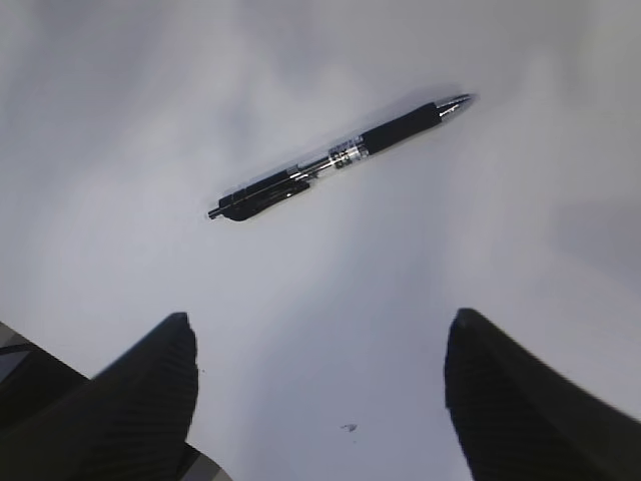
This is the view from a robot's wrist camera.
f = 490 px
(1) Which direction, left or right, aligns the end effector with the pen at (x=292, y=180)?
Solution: Left
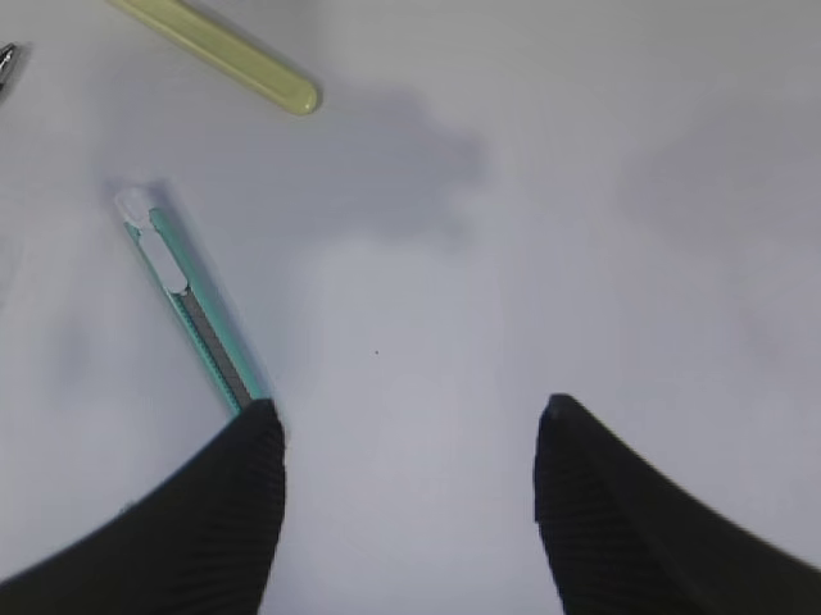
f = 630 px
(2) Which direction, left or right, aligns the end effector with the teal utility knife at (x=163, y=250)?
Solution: Left
